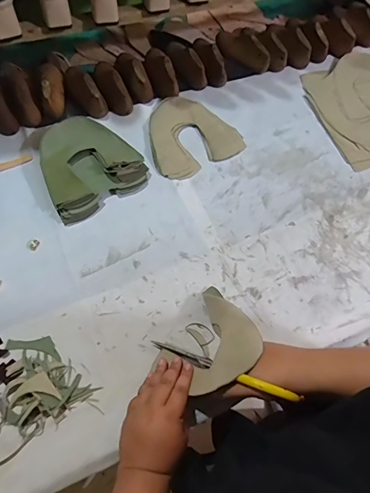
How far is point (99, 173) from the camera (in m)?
0.649
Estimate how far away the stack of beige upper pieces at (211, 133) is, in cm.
72.7
